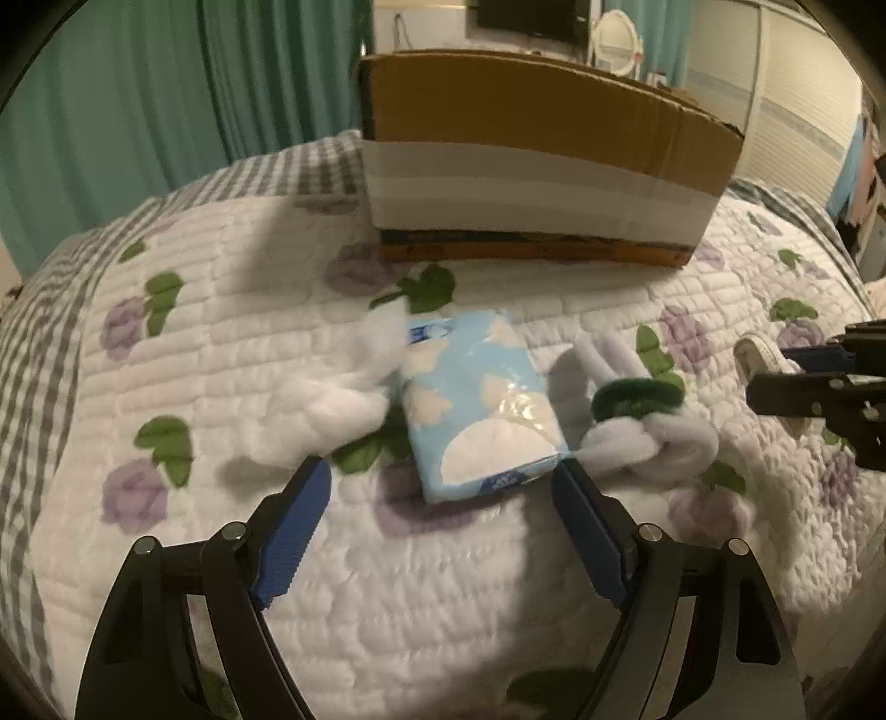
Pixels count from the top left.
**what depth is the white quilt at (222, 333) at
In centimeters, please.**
14.8 cm

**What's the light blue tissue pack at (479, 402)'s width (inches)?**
2.1 in

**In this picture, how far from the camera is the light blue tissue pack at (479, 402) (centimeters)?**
11.5 cm

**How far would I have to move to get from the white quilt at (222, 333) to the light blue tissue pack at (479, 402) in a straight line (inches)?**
5.2 in

